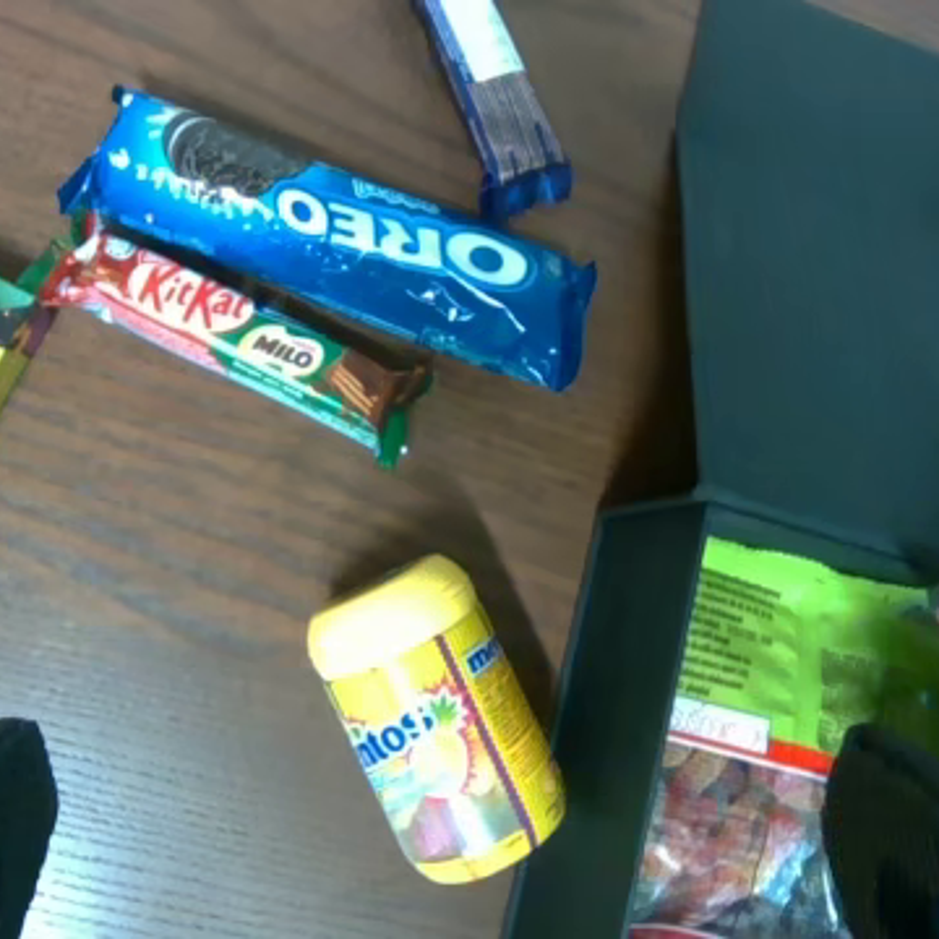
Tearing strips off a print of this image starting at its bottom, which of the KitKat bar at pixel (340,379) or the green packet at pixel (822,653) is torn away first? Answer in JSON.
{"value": "the green packet"}
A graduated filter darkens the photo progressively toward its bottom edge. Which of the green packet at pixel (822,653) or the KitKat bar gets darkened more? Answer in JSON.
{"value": "the green packet"}
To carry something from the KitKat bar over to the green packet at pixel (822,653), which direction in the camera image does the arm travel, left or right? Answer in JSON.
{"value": "right"}
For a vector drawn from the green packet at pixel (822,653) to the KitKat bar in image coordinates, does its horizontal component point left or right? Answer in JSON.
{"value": "left"}
